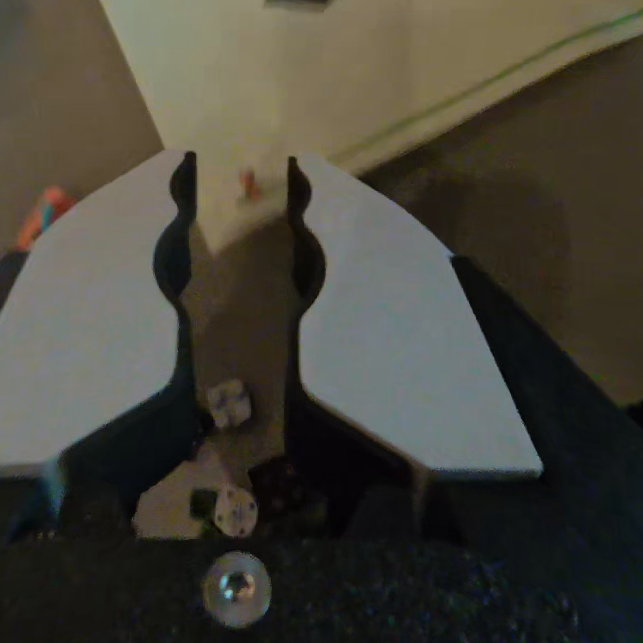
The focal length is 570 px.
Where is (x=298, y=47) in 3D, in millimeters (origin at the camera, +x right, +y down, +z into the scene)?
(-9, -111, 212)

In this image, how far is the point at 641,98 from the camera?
0.656 feet

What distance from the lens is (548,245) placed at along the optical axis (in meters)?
0.20

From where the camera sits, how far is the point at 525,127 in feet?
0.67

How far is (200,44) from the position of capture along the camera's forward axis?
0.714 ft

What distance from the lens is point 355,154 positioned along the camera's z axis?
20.8cm

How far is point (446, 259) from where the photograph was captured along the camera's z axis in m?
0.10

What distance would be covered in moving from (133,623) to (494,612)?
3.0 centimetres

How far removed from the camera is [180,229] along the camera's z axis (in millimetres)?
101

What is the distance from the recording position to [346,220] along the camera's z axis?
10.2 centimetres

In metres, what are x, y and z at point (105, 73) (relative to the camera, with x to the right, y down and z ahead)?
(-0.094, -0.108, 0.222)

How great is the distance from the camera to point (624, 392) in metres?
0.19

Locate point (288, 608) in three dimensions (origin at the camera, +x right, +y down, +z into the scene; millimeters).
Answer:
(-3, 23, 55)
